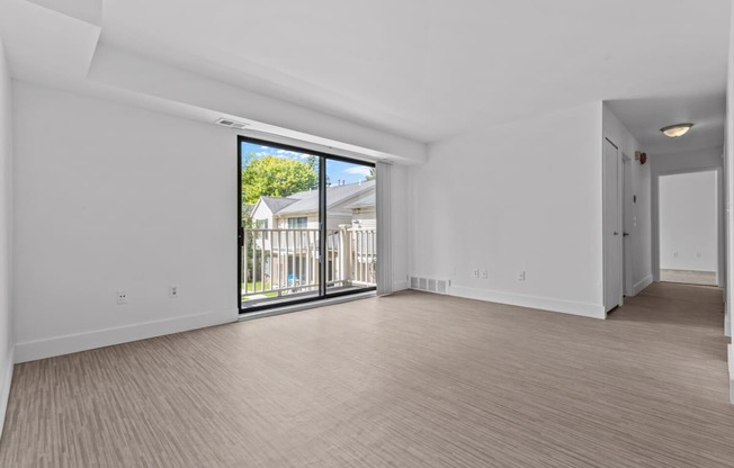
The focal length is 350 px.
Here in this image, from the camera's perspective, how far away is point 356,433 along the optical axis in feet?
5.51

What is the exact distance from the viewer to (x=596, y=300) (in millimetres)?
3912

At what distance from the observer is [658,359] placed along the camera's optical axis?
2.62 meters

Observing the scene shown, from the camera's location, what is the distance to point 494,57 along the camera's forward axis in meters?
2.91

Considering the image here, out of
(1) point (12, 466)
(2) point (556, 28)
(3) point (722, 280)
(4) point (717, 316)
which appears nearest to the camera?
(1) point (12, 466)

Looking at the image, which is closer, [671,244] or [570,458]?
[570,458]

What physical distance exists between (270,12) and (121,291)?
2629 mm

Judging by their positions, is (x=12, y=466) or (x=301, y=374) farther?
(x=301, y=374)

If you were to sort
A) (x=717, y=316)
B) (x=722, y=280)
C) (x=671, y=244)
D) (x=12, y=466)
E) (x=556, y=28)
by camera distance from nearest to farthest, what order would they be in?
(x=12, y=466) → (x=556, y=28) → (x=717, y=316) → (x=722, y=280) → (x=671, y=244)

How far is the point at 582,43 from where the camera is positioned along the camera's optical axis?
269 cm

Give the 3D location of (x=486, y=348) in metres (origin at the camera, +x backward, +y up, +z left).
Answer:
(-2.91, -0.96, -1.01)

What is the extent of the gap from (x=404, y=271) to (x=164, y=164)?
3918 millimetres

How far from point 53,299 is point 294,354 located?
196cm

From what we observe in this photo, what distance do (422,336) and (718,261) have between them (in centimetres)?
560

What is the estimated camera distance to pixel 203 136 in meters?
3.59

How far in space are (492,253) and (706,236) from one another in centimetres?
647

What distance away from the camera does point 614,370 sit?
241 cm

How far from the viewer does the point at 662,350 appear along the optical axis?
9.23 feet

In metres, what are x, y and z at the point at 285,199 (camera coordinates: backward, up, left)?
(-5.23, 0.52, 1.24)

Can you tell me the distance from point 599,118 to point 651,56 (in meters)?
1.03

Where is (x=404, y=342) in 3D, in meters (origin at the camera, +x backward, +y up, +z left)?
(-3.07, -0.97, -0.34)

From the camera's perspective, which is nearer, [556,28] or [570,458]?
[570,458]

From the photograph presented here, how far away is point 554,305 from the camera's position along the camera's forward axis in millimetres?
4227
